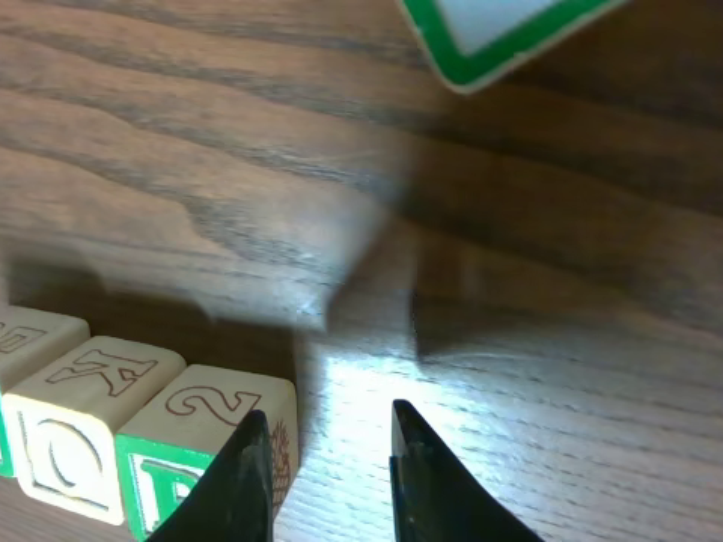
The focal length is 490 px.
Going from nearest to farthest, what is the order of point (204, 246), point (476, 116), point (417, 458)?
point (417, 458) → point (476, 116) → point (204, 246)

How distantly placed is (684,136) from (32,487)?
0.501 ft

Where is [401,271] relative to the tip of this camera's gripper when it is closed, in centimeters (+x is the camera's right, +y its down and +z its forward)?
(1.7, -3.4, 1.0)

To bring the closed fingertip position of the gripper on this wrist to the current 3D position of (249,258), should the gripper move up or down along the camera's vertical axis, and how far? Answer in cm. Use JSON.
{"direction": "up", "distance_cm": 3.7}

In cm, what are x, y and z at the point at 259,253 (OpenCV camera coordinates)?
(-2.3, -0.4, 11.1)

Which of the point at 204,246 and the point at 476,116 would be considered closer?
the point at 476,116

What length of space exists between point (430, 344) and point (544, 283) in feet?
0.087

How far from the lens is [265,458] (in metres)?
0.085

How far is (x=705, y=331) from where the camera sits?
0.313ft

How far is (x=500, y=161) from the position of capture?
94 millimetres

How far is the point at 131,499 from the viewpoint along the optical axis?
0.332ft

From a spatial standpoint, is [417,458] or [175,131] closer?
[417,458]

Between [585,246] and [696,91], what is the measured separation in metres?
0.030

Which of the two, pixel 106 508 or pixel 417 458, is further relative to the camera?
pixel 106 508

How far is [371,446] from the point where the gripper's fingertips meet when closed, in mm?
29

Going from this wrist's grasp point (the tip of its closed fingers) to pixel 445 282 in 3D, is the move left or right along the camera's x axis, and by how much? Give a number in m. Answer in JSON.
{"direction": "right", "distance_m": 0.026}

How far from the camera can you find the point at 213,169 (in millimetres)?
107

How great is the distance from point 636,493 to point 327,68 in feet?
0.356

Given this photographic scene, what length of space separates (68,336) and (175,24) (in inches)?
3.25

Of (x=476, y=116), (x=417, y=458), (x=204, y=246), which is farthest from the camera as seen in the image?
(x=204, y=246)

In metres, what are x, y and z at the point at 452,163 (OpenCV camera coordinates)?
(0.017, -0.021, 0.095)

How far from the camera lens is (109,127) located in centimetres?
10.9

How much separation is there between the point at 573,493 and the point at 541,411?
0.021 m

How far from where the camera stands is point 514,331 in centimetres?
10.3

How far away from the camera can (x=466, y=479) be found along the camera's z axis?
6.6 centimetres

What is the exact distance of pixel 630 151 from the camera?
0.089 metres

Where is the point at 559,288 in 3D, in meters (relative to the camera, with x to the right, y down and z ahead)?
(0.038, 0.003, 0.099)
